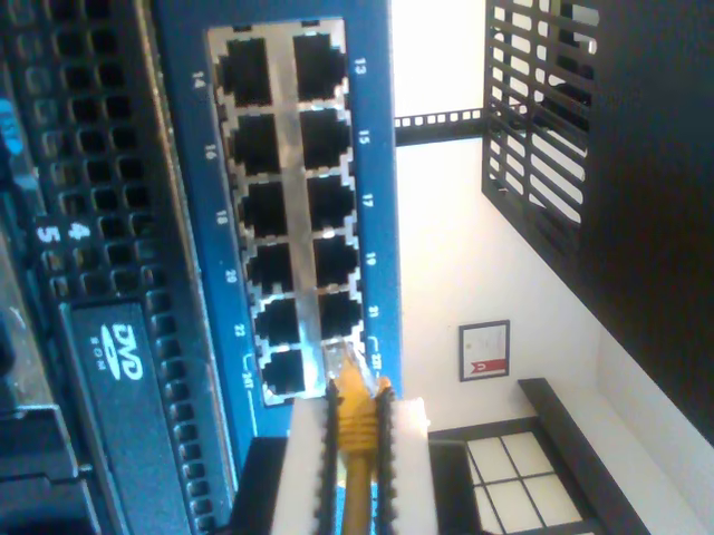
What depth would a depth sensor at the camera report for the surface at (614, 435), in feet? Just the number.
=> 9.0
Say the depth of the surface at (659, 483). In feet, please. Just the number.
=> 8.4
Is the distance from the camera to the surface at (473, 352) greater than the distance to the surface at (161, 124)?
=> yes
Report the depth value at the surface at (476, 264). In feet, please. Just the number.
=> 8.6
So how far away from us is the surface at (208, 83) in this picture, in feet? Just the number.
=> 0.4
